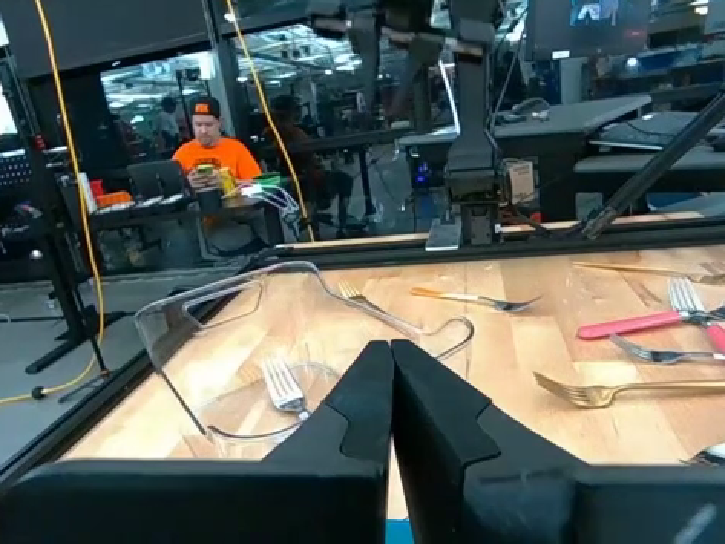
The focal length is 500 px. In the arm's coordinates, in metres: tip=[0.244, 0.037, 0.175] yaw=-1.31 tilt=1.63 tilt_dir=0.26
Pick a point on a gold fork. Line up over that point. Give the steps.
Gold fork: pixel (592, 396)
Where the gripper would land: below the image
Offset right in the image ≈ 0.165 m
Offset up in the image ≈ 0.245 m
Image right, in the arm's axes = (cos(yaw), sin(yaw)) = (cos(-1.31), sin(-1.31)) = (0.258, -0.966)
Image up, in the arm's axes = (-sin(yaw), cos(yaw)) = (0.966, 0.258)
Move = offset right · image right + offset up · image up = 0.165 · (0.258, -0.966) + 0.245 · (0.966, 0.258) = (0.279, -0.096) m
Target = tip + move = (0.244, 0.037) + (0.279, -0.096) = (0.523, -0.059) m
Length of the move = √(0.279² + (-0.096)²) = 0.295 m
Lined up to begin with (within 0.02 m)? 0.295 ≥ 0.02, so no
